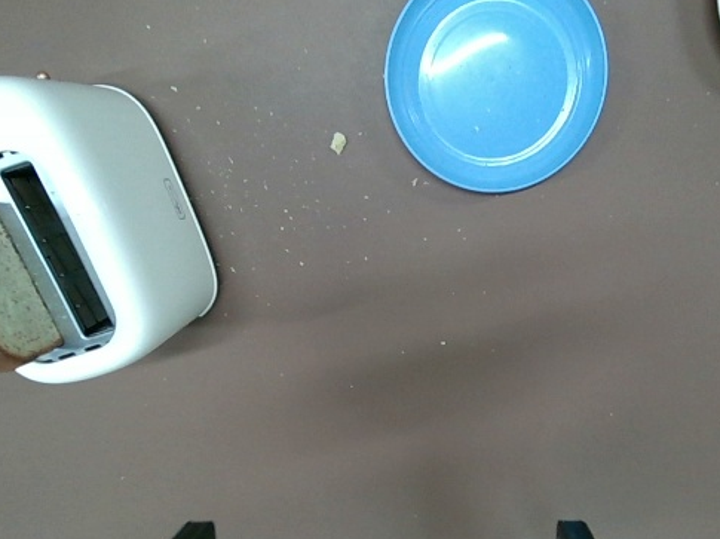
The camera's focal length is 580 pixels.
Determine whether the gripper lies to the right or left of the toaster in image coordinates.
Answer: right
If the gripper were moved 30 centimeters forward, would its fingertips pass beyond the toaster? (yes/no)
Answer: yes
